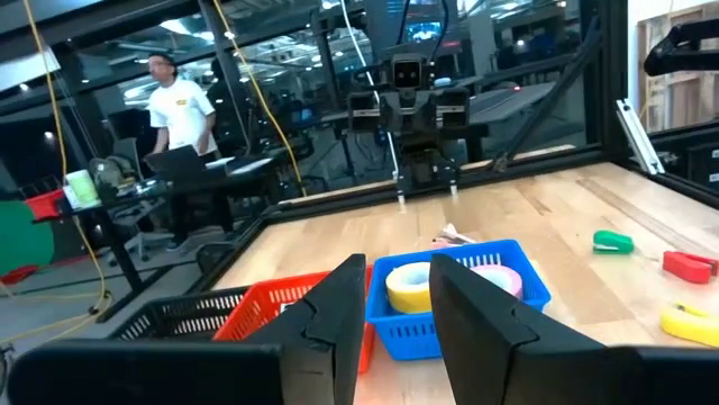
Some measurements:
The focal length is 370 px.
Would the red basket at column 273, row 293 remain out of reach after the fingertips travel 7 inches straight toward it? Return a boolean. -> True
Out of reach or not: with a 20 inches straight-line reach from the fingertips, is the pink roll at column 508, row 276 out of reach? Return a boolean. -> False
Can you tell me whether moving the gripper 4.9 inches forward would bring its fingertips beyond the yellow roll at column 408, row 279? Return a boolean. -> False
Imagine someone sliding the black basket at column 185, row 318 over to the pink roll at column 508, row 276. Right or left, in the image? -> Right.
what side of the yellow roll at column 408, row 279 is the gripper on, horizontally speaking, in this image? -> Left.
